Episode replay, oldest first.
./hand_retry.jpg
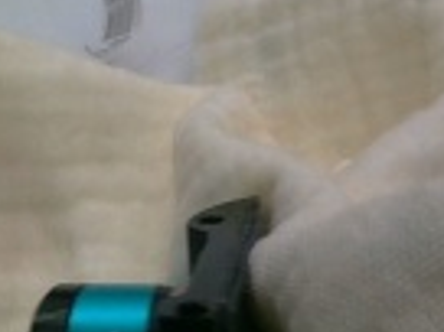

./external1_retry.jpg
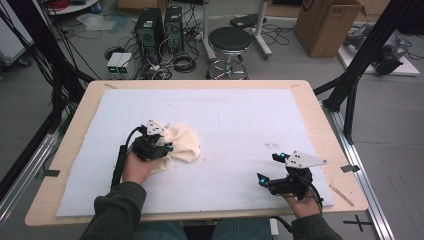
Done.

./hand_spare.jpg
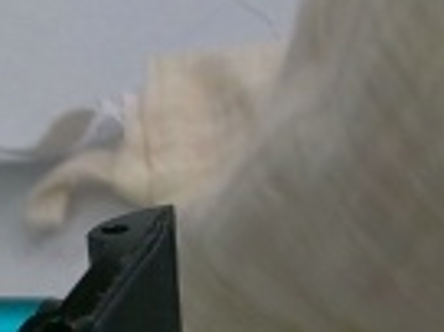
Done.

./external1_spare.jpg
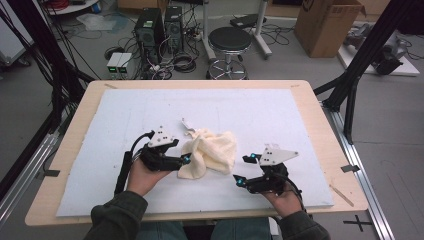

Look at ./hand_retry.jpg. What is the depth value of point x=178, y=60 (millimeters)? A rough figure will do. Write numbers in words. One hundred seventy-two millimetres
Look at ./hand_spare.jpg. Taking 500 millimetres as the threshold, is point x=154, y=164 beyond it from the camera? Nope
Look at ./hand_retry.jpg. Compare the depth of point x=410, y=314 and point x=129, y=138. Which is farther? Point x=129, y=138
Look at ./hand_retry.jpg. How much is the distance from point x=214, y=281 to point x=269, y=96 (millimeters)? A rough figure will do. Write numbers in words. Seventy millimetres
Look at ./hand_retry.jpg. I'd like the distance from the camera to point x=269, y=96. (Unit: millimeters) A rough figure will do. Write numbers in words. One hundred forty-five millimetres
